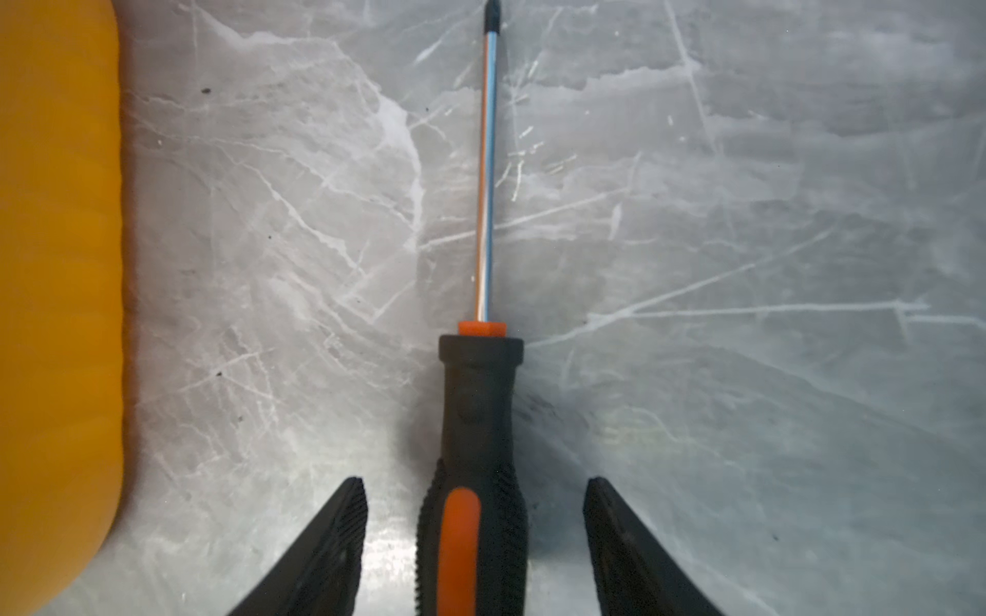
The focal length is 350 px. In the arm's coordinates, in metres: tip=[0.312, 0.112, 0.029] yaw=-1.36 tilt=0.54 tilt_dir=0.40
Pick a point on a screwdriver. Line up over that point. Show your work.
Screwdriver: pixel (474, 514)
Spot straight below the gripper: (479, 497)
Gap right in the picture ≈ -0.001 m
Gap up in the picture ≈ -0.002 m
Picture right, in the arm's axes = (cos(yaw), sin(yaw)) = (cos(-1.36), sin(-1.36)) = (0.209, -0.978)
Picture up, in the arm's axes = (-sin(yaw), cos(yaw)) = (0.978, 0.209)
Move = gap right · picture right + gap up · picture up = -0.001 · (0.209, -0.978) + (-0.002) · (0.978, 0.209) = (-0.002, 0.001) m
Goal = tip + move = (0.312, 0.112) + (-0.002, 0.001) = (0.310, 0.113) m
Length of the move = √((-0.002)² + 0.001²) = 0.002 m
Lined up to begin with (within 0.02 m)? 0.002 < 0.02, so yes
